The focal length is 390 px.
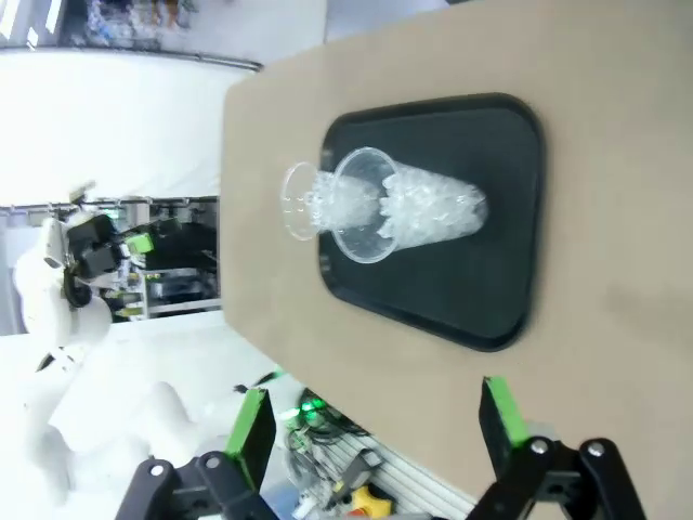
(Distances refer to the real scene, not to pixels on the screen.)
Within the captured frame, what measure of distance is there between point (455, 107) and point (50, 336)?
654mm

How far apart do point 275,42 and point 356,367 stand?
2538 millimetres

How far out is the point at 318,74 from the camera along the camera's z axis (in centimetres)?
57.8

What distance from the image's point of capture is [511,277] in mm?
366

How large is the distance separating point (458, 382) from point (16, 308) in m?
6.60

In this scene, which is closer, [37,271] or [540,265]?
[540,265]

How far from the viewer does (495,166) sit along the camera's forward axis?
0.37m

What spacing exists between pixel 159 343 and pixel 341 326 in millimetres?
1538

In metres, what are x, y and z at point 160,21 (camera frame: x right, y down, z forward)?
(-2.316, -3.115, 3.769)

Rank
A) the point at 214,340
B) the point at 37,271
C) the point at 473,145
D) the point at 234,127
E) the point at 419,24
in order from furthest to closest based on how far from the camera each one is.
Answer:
1. the point at 214,340
2. the point at 234,127
3. the point at 37,271
4. the point at 419,24
5. the point at 473,145

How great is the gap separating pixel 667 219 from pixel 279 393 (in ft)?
2.80

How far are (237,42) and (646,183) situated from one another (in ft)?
11.12

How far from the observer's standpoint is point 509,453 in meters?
0.09

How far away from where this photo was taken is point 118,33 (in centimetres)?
396.7

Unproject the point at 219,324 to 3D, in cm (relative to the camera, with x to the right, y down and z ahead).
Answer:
(-67.8, 28.7, 199.2)

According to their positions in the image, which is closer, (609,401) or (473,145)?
(609,401)

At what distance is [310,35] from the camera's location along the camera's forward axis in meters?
2.06

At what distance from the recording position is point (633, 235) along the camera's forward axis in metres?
0.27

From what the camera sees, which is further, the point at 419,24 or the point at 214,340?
the point at 214,340

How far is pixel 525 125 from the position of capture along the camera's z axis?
334mm

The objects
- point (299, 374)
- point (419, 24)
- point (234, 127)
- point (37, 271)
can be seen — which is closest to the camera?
point (419, 24)

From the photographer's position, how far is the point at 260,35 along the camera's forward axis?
2527 millimetres

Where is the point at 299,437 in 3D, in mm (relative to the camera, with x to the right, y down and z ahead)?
(-110, 390, 851)
